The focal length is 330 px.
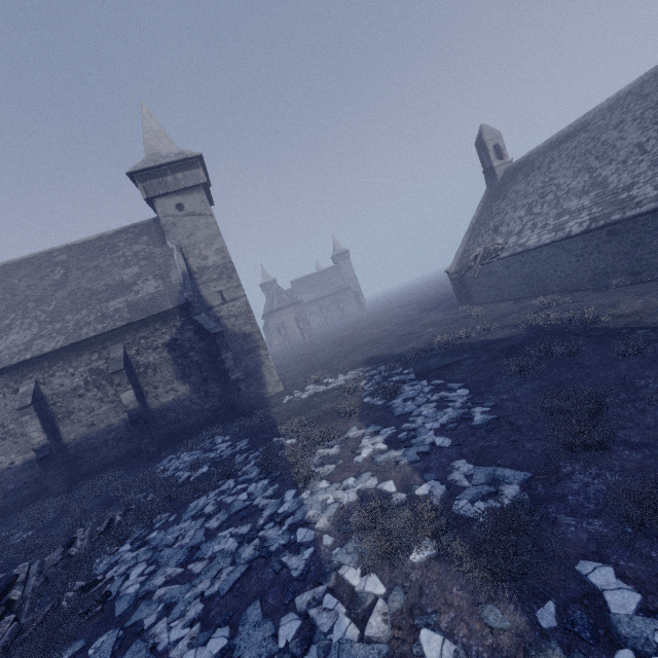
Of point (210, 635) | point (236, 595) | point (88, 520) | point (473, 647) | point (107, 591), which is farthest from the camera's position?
point (88, 520)

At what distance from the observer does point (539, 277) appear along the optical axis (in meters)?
19.4

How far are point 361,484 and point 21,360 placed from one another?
59.5ft

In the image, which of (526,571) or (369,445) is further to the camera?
(369,445)

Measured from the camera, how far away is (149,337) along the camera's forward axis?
17.6 meters

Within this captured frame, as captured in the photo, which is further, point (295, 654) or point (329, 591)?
point (329, 591)

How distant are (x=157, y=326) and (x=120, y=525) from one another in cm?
1081

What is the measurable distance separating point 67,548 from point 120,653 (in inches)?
208

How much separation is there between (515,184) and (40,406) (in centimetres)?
3189

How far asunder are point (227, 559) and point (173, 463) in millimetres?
9286

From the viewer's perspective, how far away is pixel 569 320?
494 inches

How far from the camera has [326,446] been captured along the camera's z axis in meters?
9.84

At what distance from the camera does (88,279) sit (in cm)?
1880

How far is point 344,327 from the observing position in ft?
174

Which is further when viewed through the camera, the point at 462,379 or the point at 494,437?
the point at 462,379

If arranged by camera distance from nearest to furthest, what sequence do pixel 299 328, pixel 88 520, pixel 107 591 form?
pixel 107 591 < pixel 88 520 < pixel 299 328

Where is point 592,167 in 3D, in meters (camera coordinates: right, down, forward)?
(13.76, -8.45, 17.17)

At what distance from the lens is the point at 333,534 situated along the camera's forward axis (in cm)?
602

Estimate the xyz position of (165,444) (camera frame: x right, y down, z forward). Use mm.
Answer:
(-8793, 6202, 17641)

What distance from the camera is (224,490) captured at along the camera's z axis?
31.3 feet

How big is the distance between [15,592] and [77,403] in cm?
1160

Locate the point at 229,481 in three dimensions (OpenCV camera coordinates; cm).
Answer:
(-299, 460, 991)

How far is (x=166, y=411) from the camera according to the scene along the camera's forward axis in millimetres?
17672
